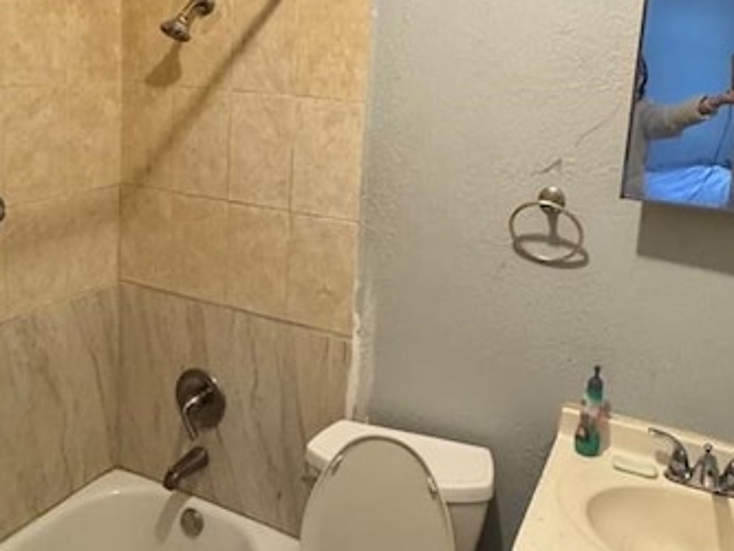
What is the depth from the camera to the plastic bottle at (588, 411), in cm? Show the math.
Edges: (599, 365), (583, 457)
Actual size parallel to the image plane ≈ 19.1 cm
Size in the image = √((599 - 583)² + (457 - 365)²) = 93 px
Focal length ≈ 740 px
Distance = focal length × actual size / size in the image = 740 × 19.1 / 93 = 152.0 cm
